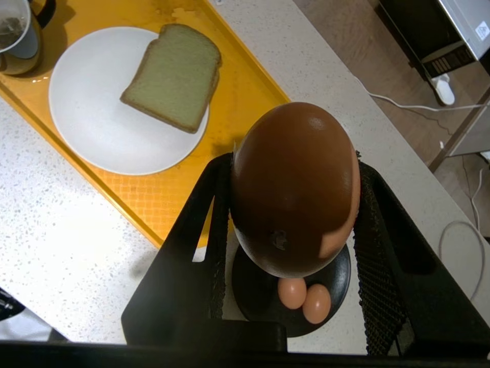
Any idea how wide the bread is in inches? 3.9
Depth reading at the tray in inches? 17.9
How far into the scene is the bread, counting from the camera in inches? 17.2
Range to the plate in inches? 17.2
